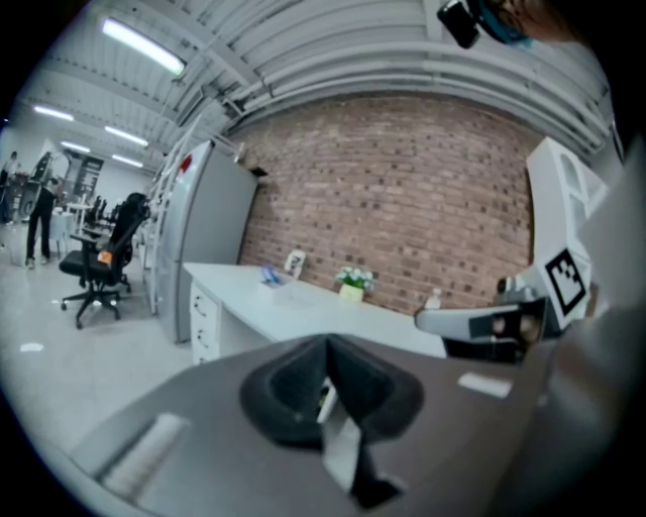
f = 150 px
| the spot at pixel (317, 223) depth (from camera) (cm) | 101 |
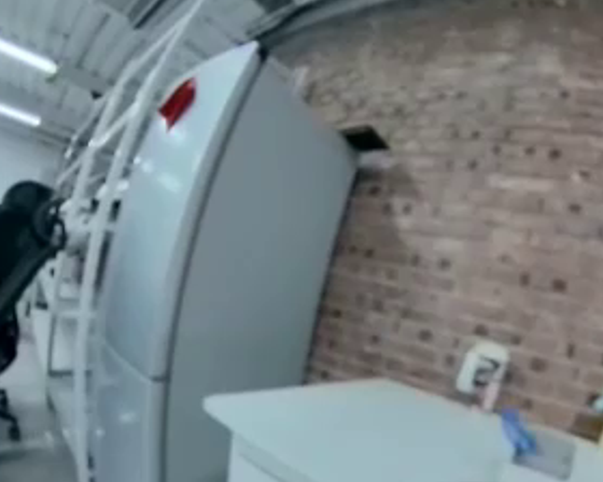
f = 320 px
| the spot at pixel (371, 203) depth (from camera) (cm) | 119 |
